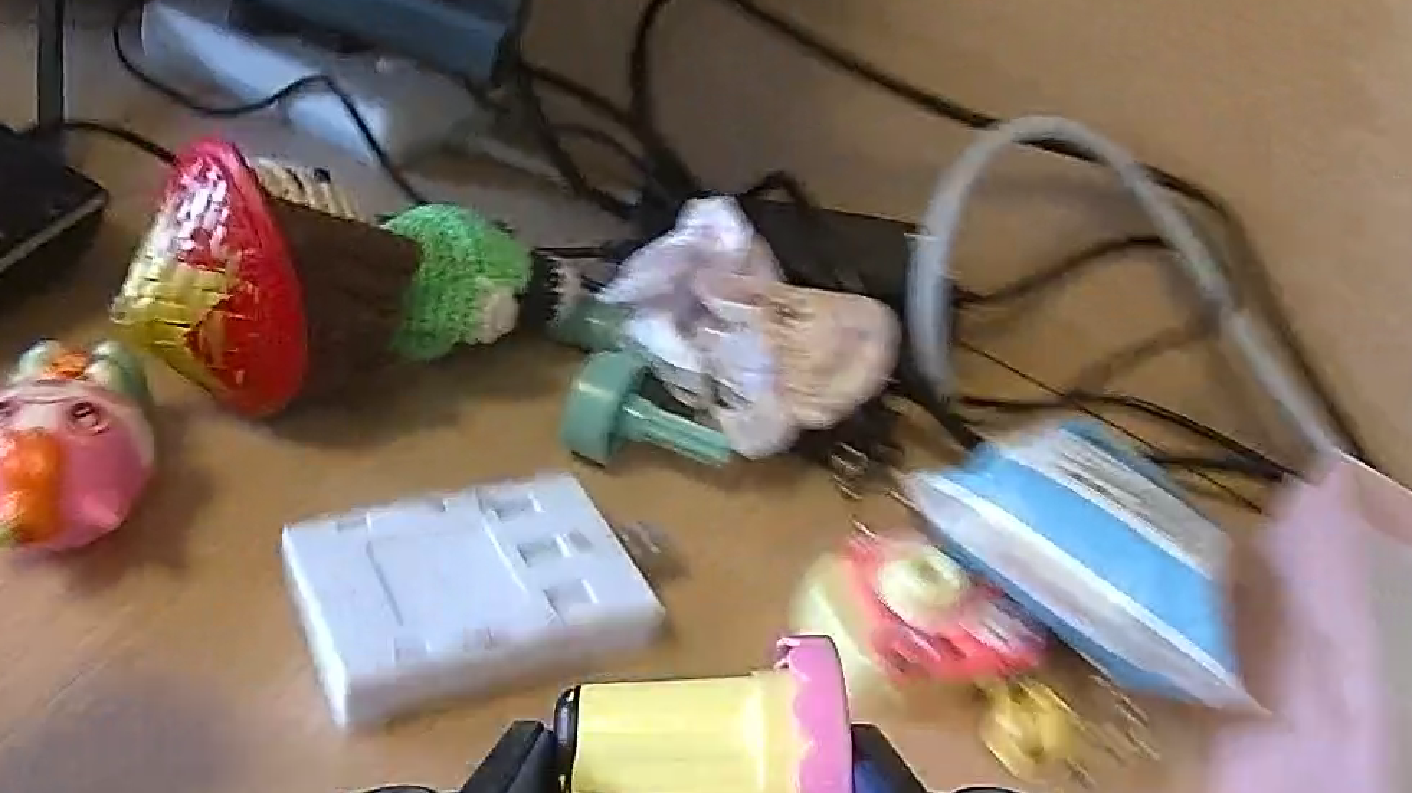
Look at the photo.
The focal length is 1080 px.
**Which side of the small red-and-yellow toy located at (903,606), left or right in the camera view, faces away from the red-and-yellow woven basket toy located at (220,282)?**
right

**To place a cup beside the teal plastic knob located at (622,399) on the side away from the pink pig-like toy located at (53,449), should it go right or left of the teal plastic knob located at (622,399) in the image?**
right

**If the two vertical halves of the frame changed places, would the pink pig-like toy located at (53,449) be found to the right of the centre line?**
yes

**Which way should the wrist shift in the image, right or left, to go from hovering above the small red-and-yellow toy located at (903,606) to hovering above the red-and-yellow woven basket toy located at (220,282)?**
left

**If this image were split down the middle into two tiles, which tile would hold the part of the tilted blue-and-white box located at (1083,559), right or left?**
right

